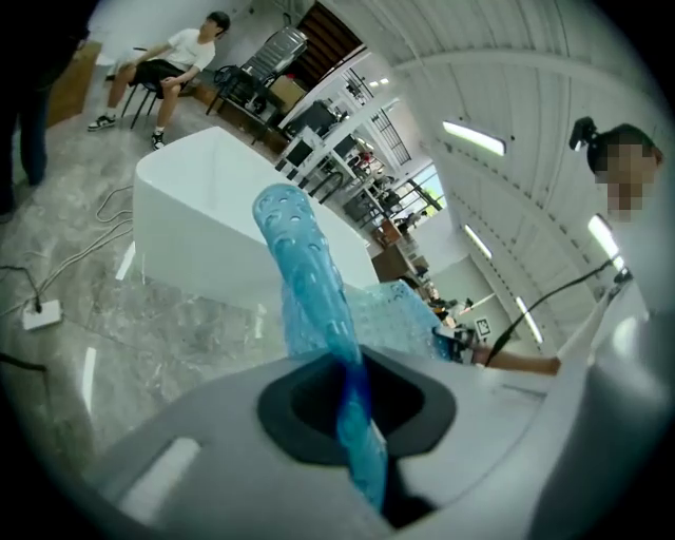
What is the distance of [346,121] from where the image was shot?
8.565 feet

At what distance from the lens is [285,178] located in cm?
110.1

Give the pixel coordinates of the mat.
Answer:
(315, 294)

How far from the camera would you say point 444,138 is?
9.358 ft

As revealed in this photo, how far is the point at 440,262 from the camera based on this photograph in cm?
618.5

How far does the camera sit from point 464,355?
0.425m

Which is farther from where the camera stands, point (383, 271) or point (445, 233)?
point (445, 233)

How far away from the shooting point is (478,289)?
17.248 ft

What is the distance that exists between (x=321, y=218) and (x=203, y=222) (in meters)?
0.886

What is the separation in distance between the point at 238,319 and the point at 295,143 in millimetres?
3039

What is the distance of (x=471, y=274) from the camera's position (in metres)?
5.495

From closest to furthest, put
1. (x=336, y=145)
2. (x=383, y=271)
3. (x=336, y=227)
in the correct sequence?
1. (x=336, y=227)
2. (x=383, y=271)
3. (x=336, y=145)

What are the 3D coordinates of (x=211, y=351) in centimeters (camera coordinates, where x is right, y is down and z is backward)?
(-75.5, 48.2, -69.8)

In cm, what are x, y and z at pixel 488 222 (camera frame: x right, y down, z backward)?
(422.5, -134.0, -357.3)

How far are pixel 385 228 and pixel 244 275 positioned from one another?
16.840ft

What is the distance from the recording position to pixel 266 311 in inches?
43.82

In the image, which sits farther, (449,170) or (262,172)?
(449,170)

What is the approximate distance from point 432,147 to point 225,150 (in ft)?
15.447
